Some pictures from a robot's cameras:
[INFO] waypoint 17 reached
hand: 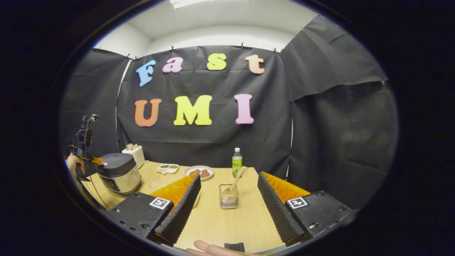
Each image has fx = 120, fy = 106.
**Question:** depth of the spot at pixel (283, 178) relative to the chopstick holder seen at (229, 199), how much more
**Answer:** 63 cm

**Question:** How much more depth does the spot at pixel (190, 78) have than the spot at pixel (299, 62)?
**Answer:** 30 cm

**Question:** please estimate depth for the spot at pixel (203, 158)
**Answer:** 101 cm

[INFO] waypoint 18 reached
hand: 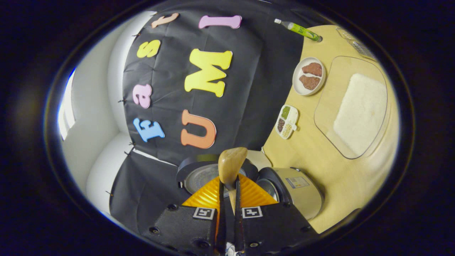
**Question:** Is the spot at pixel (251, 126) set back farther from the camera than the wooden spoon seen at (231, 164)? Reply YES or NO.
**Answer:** YES

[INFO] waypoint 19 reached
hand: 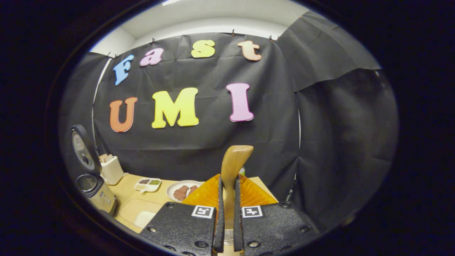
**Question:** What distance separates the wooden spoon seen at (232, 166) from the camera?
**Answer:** 12 cm

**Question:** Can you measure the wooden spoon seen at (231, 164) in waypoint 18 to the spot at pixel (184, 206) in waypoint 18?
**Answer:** 7 cm

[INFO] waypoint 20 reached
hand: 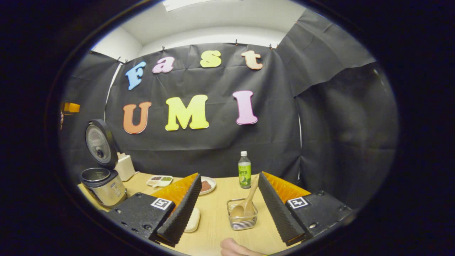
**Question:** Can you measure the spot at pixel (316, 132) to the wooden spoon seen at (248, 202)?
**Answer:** 74 cm

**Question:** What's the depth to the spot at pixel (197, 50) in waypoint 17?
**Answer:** 95 cm

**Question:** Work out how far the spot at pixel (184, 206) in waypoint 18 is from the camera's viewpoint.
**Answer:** 6 cm

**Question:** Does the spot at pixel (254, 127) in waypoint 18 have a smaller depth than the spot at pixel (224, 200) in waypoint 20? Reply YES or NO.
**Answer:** NO

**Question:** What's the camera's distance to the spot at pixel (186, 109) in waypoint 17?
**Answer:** 100 cm

